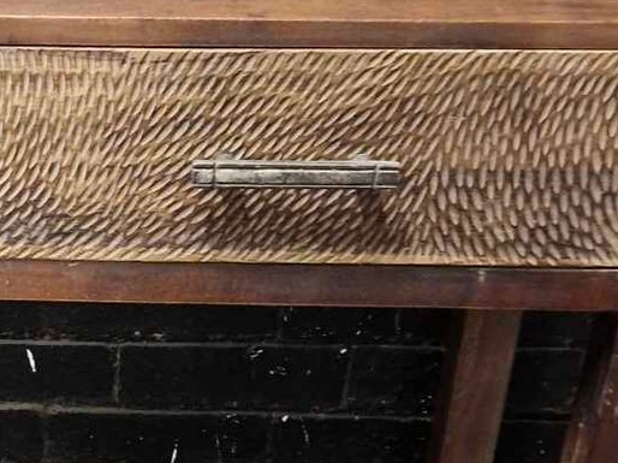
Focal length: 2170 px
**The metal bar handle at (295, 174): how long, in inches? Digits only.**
5.3

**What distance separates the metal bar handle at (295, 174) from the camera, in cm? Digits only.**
136.5

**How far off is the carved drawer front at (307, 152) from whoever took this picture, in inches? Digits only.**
53.9

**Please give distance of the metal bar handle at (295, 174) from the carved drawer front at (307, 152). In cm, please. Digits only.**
1.7

